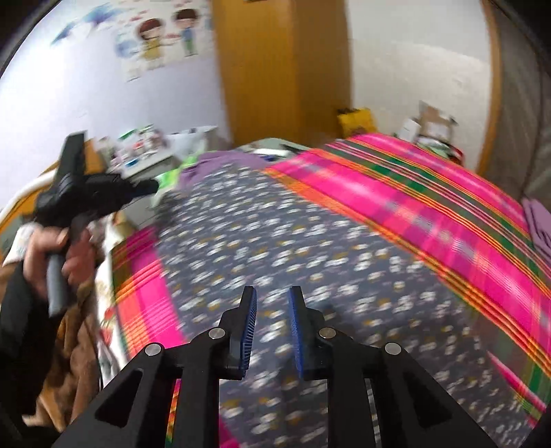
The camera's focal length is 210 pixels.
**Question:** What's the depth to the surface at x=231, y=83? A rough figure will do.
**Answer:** ~41 in.

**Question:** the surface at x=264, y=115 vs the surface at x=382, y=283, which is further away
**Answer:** The surface at x=264, y=115.

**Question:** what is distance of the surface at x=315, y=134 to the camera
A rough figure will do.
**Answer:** ~46 in.

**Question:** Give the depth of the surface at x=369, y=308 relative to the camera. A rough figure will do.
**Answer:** ~6 in.

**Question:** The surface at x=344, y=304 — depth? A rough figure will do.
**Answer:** ~6 in.

